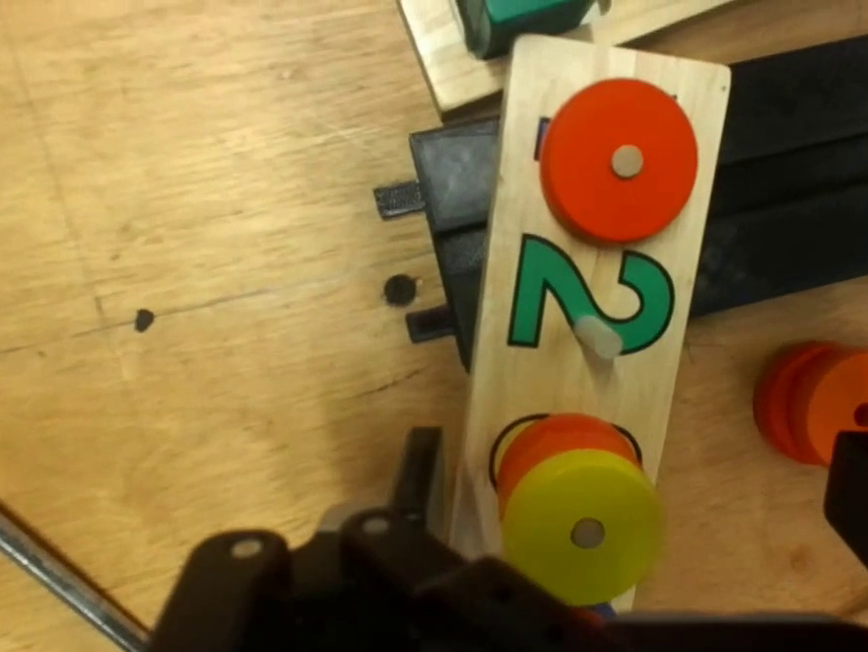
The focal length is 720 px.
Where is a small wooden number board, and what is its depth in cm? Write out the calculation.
Location: (564, 279)
Endpoints: (482, 291), (685, 326)
Size in the image = √((685 − 482)² + (326 − 291)²) = 206 px
True size ≈ 5.3 cm
Distance from the camera = focal length × true size ÷ size in the image = 720 × 5.3 ÷ 206 = 18.5 cm
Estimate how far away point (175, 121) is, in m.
0.191
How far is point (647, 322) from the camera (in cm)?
18.4
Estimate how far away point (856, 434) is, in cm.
15.1
